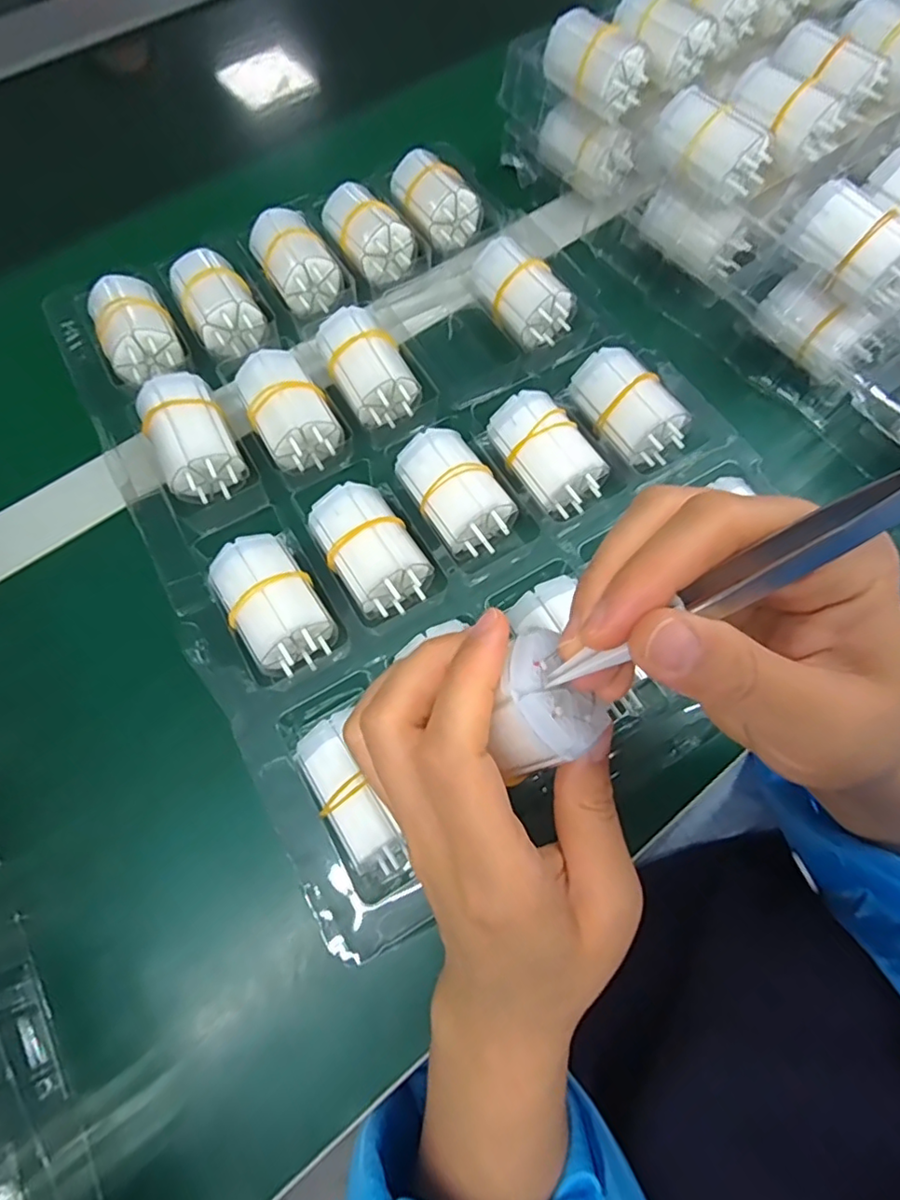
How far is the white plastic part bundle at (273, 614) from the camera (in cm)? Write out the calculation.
Endpoints: (239, 537), (313, 668)
Actual span: about 7.0 cm
Apparent span = sqrt((313 - 239)^2 + (668 - 537)^2) = 150 px
Focal length: about 580 px
Depth = focal length * actual span / apparent span = 580 * 7.0 / 150 = 27.1 cm
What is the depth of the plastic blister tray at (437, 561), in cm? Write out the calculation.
Endpoints: (74, 294), (356, 963)
Actual span: about 38.3 cm
Apparent span = sqrt((356 - 74)^2 + (963 - 294)^2) = 726 px
Depth = focal length * actual span / apparent span = 580 * 38.3 / 726 = 30.6 cm
